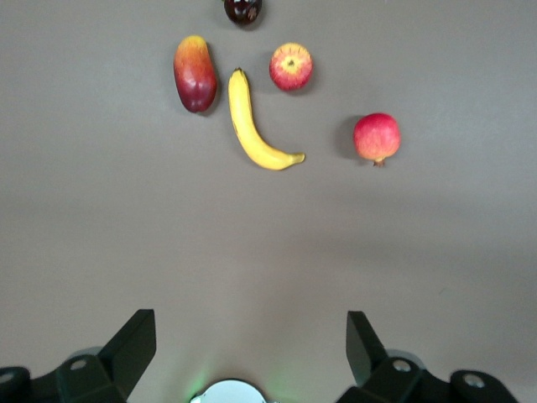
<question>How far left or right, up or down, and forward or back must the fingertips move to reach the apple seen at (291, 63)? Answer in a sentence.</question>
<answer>Reaching the apple seen at (291, 63) means the fingers travel 4 centimeters right, 25 centimeters up and 36 centimeters forward.</answer>
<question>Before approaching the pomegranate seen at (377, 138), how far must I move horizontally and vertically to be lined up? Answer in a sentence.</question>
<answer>Centering the claw on the pomegranate seen at (377, 138) means moving it 18 centimeters right and 14 centimeters up.</answer>
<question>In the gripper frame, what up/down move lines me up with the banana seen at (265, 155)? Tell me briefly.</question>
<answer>Go 11 centimeters up.</answer>
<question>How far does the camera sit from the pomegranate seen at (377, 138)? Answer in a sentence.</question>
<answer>The estimated depth of the pomegranate seen at (377, 138) from the camera is 51 centimeters.</answer>
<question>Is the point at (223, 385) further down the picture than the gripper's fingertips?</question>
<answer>Yes.</answer>
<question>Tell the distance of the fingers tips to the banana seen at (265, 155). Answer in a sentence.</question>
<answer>The gap between the jaw tips and the banana seen at (265, 155) is about 43 centimeters.</answer>
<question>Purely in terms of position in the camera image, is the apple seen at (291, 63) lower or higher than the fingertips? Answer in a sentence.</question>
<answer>In the camera image, the apple seen at (291, 63) appears higher than the fingertips.</answer>
